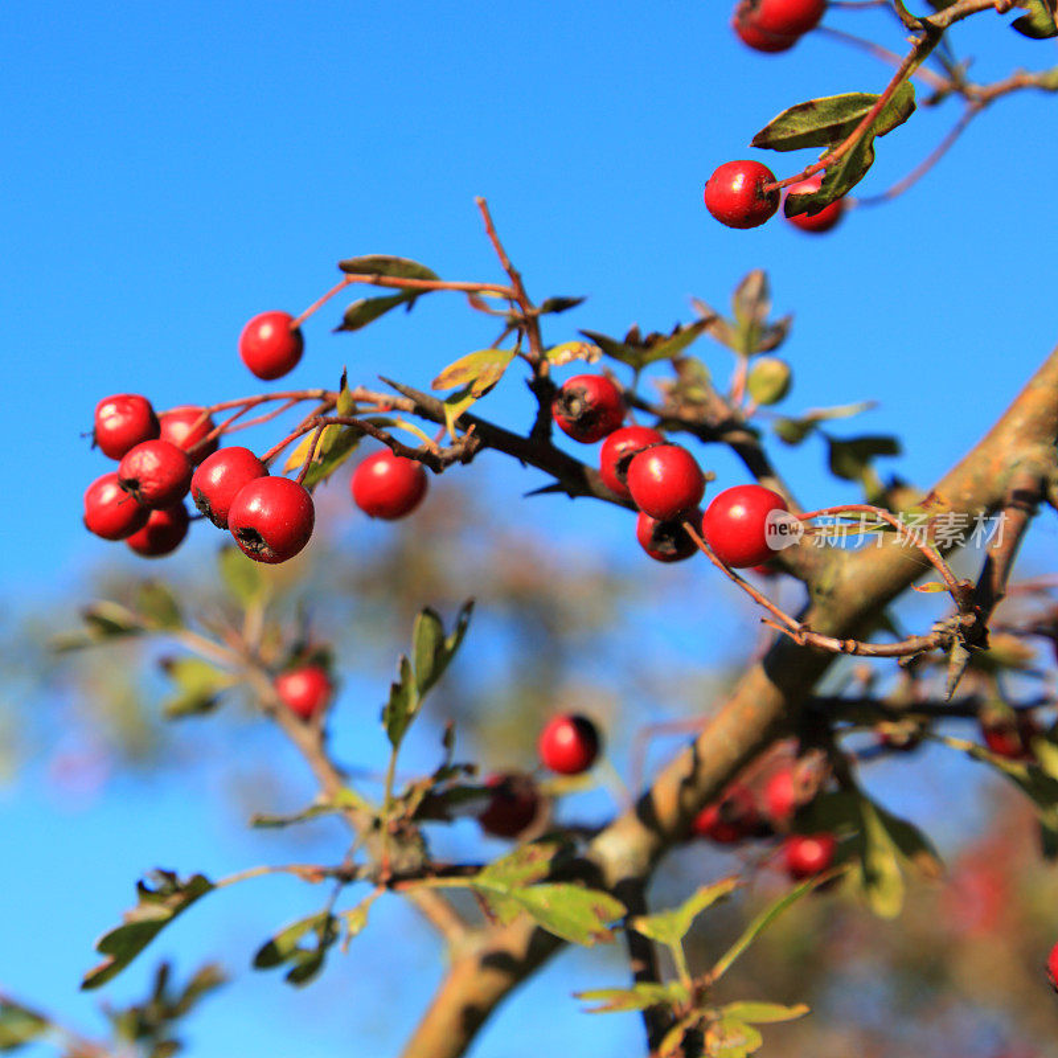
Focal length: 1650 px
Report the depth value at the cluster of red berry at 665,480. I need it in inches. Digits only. 8.1
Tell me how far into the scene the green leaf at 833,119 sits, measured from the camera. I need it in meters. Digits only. 0.182
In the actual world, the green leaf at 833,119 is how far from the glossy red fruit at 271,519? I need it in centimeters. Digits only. 7.7
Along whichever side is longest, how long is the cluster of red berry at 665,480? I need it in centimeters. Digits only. 3.3
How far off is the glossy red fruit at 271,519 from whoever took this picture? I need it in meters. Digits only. 0.186
